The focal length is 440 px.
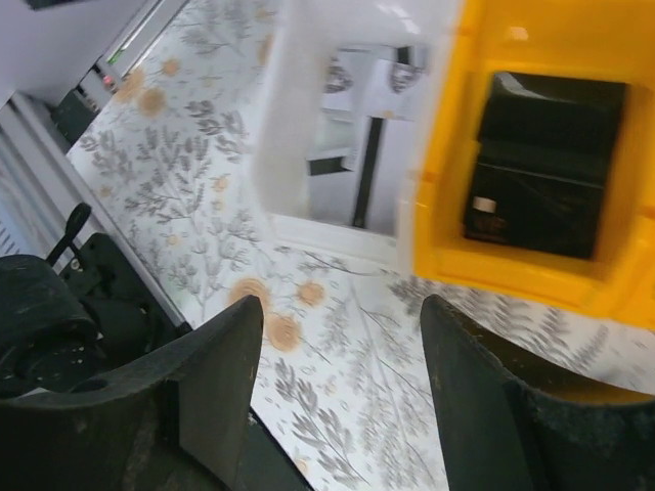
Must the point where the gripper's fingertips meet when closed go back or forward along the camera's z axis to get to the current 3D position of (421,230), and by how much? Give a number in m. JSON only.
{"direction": "forward", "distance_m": 0.116}

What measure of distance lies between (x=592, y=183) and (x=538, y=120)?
0.057 meters

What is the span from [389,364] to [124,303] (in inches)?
8.84

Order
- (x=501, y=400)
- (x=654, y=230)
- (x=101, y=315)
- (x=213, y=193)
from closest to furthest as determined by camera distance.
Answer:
(x=501, y=400) → (x=654, y=230) → (x=101, y=315) → (x=213, y=193)

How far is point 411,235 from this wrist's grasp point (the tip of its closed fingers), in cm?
14.6

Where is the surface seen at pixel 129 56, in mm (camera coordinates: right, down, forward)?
(-204, -195, 463)

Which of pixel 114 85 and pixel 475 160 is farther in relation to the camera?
pixel 114 85

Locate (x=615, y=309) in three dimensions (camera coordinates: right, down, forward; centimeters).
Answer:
(16.6, 3.7, 24.7)

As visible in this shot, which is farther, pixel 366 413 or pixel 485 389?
pixel 366 413

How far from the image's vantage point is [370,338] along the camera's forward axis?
0.332 metres

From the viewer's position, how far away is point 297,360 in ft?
1.146

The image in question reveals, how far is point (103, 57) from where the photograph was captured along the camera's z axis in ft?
1.600

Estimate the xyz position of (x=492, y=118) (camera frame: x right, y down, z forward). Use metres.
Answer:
(0.118, -0.091, 0.313)

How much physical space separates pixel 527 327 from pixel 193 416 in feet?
0.875

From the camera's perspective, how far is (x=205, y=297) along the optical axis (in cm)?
38.5

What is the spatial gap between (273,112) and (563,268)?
213mm

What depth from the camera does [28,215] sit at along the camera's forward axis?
18.36 inches

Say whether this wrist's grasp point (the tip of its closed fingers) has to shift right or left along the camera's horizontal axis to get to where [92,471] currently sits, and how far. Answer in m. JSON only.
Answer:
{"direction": "left", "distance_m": 0.034}

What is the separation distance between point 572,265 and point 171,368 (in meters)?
0.260

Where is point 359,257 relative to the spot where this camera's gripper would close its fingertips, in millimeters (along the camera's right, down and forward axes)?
(18, -12, 161)

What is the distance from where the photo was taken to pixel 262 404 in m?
0.355

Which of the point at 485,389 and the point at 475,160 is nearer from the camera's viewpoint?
the point at 485,389

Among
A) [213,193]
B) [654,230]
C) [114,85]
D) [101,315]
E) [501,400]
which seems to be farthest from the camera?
[114,85]

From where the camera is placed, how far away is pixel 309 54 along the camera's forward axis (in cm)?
33.6

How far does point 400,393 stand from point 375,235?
11.8 cm

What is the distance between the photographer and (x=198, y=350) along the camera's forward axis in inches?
3.74

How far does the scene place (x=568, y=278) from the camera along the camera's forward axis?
0.250m
